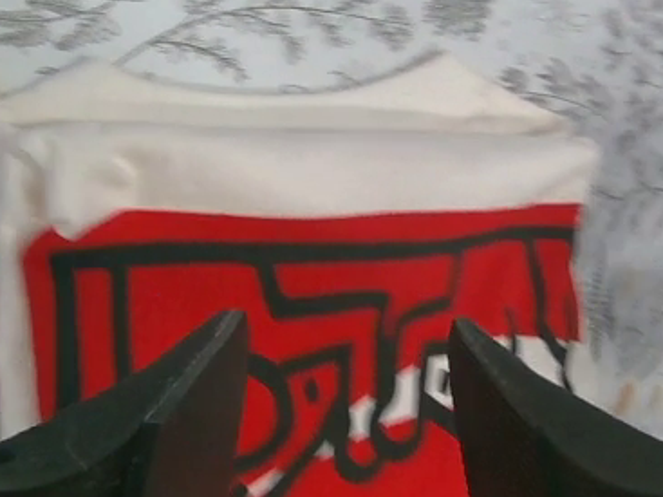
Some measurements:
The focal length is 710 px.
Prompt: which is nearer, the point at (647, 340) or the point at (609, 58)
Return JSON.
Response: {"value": "point at (609, 58)"}

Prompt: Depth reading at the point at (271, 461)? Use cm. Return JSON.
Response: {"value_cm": 24.1}

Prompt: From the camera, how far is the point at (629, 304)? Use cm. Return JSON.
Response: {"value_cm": 43.4}

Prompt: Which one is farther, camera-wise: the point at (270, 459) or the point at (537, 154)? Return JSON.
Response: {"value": "point at (537, 154)"}

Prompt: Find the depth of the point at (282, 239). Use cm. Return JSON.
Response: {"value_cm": 24.2}

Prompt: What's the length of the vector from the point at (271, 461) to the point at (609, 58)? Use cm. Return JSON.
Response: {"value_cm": 27.4}

